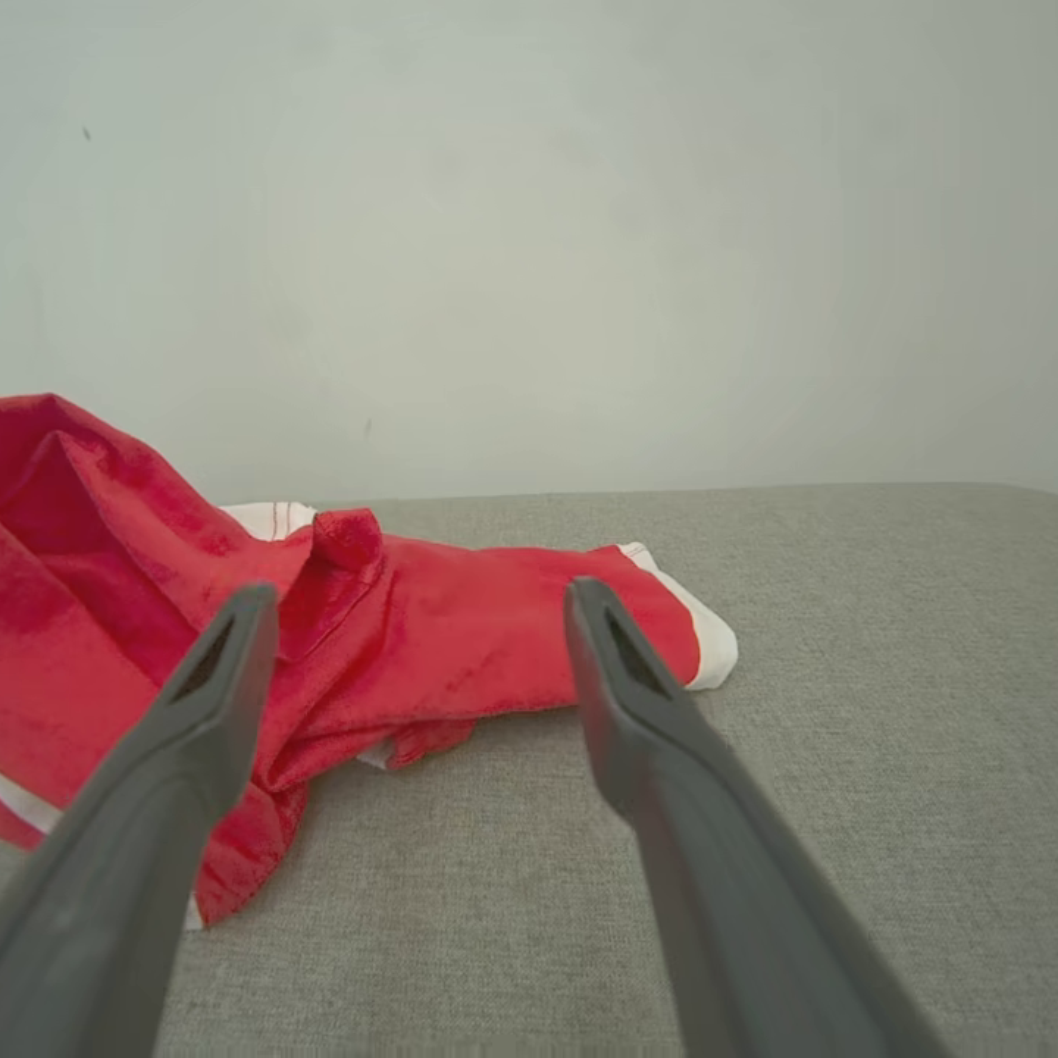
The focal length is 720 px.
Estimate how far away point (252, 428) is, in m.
0.635
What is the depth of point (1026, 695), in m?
0.264
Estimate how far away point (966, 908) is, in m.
0.194
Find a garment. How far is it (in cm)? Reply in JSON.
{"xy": [93, 619], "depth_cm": 20.6}
